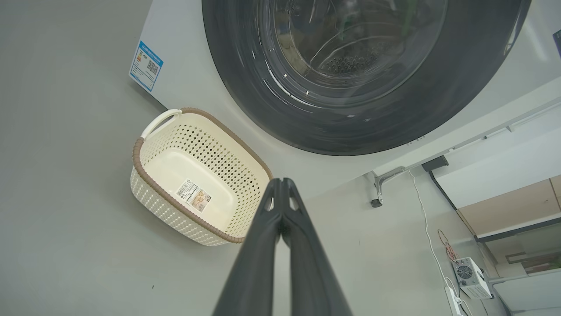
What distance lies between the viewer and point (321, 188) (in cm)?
58.0

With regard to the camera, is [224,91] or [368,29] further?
[224,91]

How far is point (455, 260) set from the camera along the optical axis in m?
2.163

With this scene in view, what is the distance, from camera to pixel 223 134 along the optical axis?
1.717 ft

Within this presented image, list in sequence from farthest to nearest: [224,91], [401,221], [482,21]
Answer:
1. [401,221]
2. [224,91]
3. [482,21]

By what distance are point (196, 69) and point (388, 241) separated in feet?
4.067

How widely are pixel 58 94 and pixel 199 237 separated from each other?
43.1 cm

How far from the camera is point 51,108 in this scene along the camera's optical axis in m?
0.411

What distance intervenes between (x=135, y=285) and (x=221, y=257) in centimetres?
17.6

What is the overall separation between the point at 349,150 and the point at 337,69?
0.543 ft

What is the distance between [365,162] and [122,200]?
0.527 m

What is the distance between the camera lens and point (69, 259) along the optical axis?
33.1 cm

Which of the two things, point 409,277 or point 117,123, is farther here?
point 409,277

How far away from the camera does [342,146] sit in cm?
44.2

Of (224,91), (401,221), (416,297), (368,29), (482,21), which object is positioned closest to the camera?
(482,21)

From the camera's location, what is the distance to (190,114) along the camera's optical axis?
1.573 feet

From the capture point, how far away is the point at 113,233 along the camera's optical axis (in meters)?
0.388

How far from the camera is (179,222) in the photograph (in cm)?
39.5

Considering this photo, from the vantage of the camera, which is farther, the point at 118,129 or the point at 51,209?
the point at 118,129

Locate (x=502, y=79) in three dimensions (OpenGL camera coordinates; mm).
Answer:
(356, 122, -323)

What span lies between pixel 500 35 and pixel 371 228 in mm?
996

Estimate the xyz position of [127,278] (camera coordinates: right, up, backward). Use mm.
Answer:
(-272, -221, -370)

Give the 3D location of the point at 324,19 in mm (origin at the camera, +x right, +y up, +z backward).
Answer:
(80, 245, -379)
